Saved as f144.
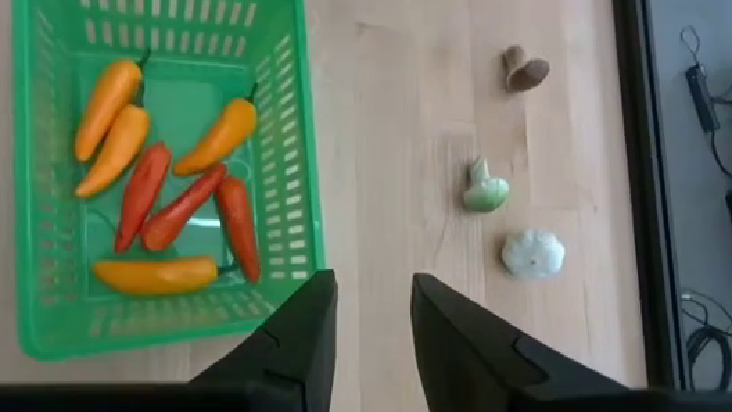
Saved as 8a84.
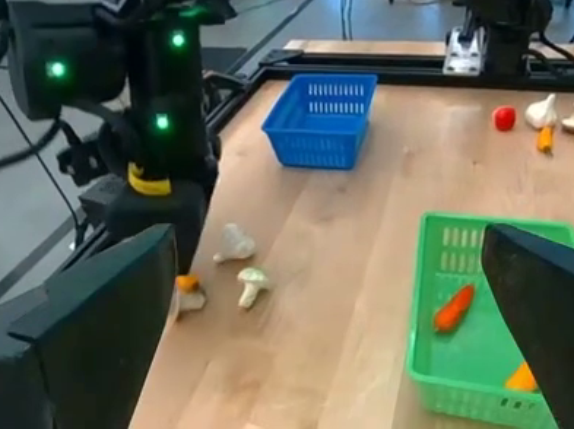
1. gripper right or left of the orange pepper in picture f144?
right
